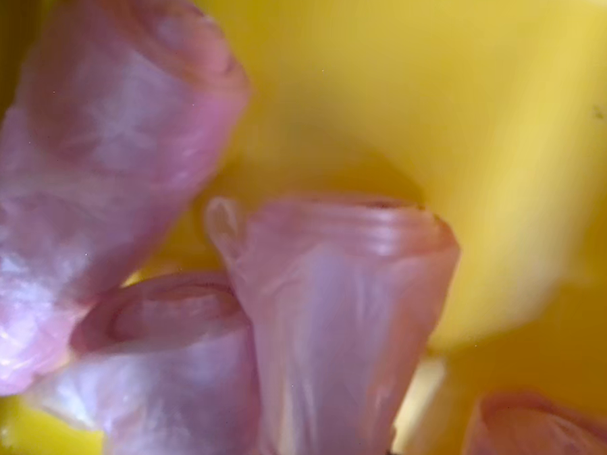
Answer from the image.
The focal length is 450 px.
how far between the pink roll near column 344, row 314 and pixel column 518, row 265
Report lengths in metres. Roughly 0.045m
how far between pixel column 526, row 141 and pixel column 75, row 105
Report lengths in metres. Roughly 0.085m
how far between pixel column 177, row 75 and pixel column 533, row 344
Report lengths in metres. Roughly 0.090m
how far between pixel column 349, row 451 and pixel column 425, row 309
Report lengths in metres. Roughly 0.026m
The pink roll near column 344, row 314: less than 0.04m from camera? No
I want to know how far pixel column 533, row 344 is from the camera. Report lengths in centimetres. Roughly 10.0cm
